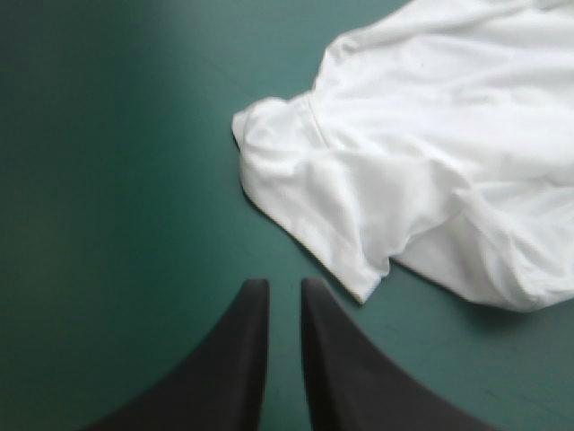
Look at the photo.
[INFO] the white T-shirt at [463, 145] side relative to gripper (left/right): Right.
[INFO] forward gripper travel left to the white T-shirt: 20.6 centimetres.
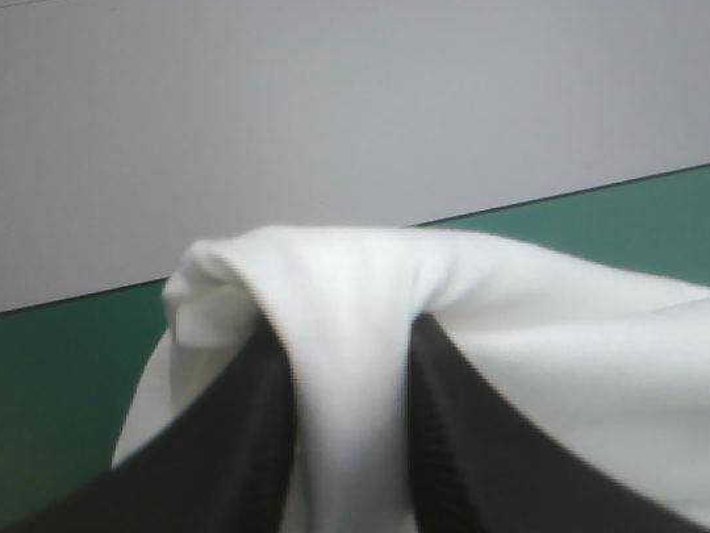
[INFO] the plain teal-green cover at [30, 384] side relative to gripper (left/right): Left.
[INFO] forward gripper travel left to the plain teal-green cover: 12.7 centimetres.
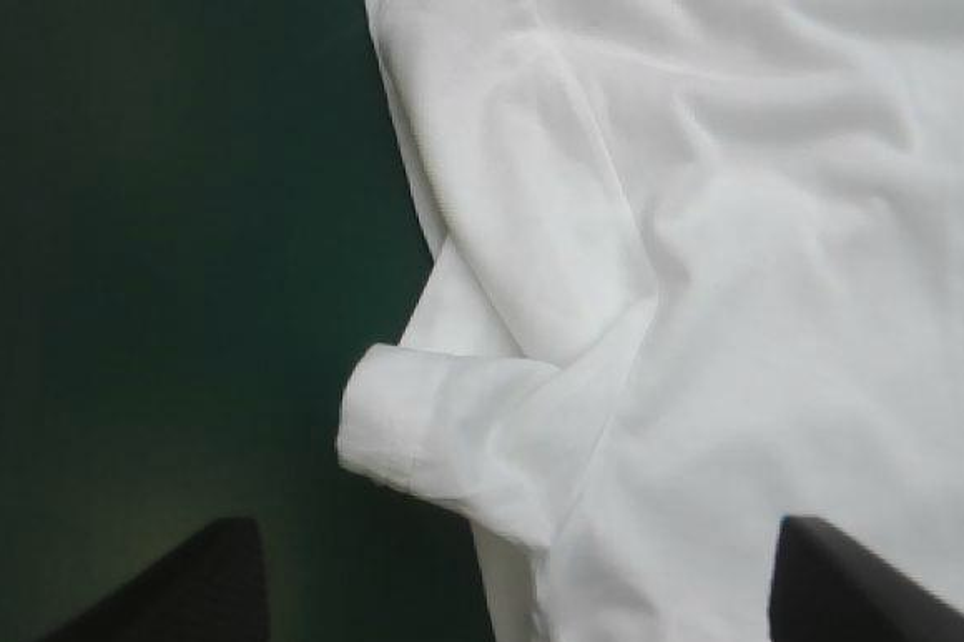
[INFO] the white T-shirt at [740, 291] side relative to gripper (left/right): Right.
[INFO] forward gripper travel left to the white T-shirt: 16.9 centimetres.
